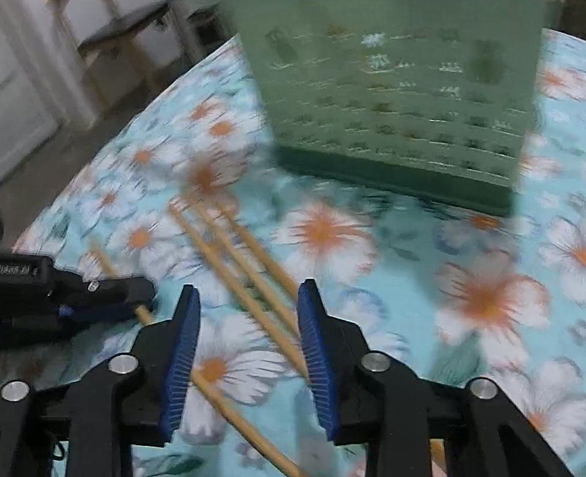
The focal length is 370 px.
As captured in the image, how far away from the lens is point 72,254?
253 millimetres

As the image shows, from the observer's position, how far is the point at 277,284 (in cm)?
20.9

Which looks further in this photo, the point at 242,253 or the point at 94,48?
the point at 94,48

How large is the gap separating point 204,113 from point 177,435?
0.908ft

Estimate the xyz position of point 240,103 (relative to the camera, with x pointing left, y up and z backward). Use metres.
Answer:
(0.047, 0.124, -0.323)

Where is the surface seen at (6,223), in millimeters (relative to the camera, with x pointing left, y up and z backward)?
(1201, 38, -1217)

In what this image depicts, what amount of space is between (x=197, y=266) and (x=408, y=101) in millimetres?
160

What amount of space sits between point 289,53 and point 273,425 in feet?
0.651

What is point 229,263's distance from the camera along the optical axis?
22.4 centimetres

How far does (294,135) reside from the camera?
25.3cm

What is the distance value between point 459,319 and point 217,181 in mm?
186

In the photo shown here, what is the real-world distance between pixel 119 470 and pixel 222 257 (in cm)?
18.2

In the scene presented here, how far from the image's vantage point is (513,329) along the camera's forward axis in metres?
0.162

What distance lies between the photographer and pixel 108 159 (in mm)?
308

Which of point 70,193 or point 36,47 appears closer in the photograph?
point 70,193

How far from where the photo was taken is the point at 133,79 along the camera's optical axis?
1.713m

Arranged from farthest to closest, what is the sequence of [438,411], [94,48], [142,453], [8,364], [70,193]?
1. [94,48]
2. [70,193]
3. [8,364]
4. [142,453]
5. [438,411]

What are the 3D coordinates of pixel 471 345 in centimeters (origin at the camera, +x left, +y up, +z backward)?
(-9.0, -5.4, -16.3)

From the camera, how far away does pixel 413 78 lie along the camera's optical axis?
17.5cm

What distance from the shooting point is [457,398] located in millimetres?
74

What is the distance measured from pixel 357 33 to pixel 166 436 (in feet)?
0.614

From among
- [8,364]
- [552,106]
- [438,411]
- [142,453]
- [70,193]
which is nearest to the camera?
[438,411]

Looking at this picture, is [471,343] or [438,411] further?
[471,343]
